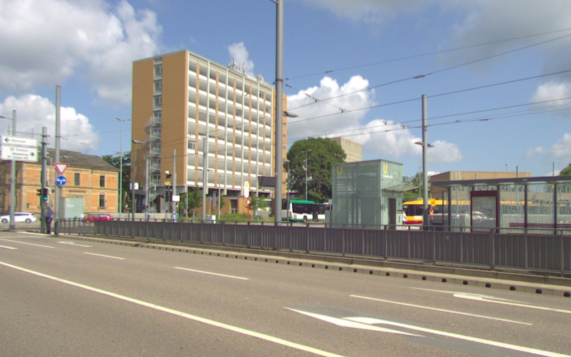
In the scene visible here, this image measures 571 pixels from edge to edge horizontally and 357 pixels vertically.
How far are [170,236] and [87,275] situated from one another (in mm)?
8854

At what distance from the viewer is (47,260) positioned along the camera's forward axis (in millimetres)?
13472

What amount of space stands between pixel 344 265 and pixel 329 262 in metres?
0.68

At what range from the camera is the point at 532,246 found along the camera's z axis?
29.2 ft

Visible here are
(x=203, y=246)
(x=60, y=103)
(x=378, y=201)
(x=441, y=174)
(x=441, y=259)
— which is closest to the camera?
(x=441, y=259)

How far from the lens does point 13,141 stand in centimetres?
3043

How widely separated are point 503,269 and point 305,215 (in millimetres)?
56240

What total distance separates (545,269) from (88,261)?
12125 millimetres

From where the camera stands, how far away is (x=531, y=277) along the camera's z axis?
872 cm

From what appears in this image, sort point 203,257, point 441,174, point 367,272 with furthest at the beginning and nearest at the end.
point 441,174 → point 203,257 → point 367,272

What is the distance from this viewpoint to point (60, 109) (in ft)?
97.4

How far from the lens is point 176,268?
11999 mm

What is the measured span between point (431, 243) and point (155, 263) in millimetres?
8005

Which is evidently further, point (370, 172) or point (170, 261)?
point (370, 172)

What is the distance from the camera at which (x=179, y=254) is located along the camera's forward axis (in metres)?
16.6

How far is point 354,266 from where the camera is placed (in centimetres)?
1174

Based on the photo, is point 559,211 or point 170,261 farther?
point 559,211

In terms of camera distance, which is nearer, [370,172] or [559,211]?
[559,211]

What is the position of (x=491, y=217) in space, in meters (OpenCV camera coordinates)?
(9.48, 1.71, 19.60)

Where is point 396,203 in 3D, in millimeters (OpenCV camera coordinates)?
(6703, 1443, 26166)

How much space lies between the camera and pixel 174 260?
46.3 ft

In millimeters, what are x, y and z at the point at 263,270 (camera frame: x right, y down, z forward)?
(-570, 2341, 11567)

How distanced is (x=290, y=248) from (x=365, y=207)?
1216 centimetres
